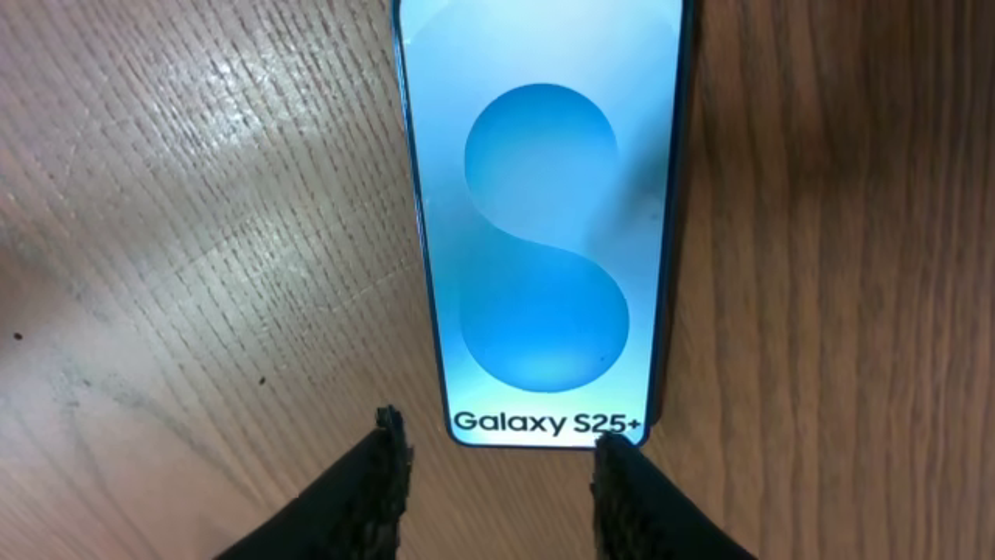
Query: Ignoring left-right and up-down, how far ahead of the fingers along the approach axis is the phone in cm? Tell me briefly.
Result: Around 7.4cm to go.
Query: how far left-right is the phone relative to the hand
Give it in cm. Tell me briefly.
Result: 1.4cm to the right or so.
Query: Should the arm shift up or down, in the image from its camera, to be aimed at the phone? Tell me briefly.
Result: Needs to go up.
